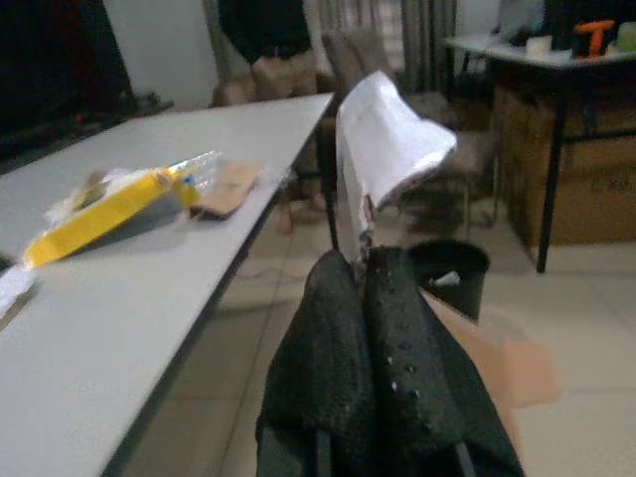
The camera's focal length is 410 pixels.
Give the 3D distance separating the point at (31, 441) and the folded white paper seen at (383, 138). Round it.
11 in

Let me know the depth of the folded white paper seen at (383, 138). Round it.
4 in

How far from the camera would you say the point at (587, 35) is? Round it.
41 in

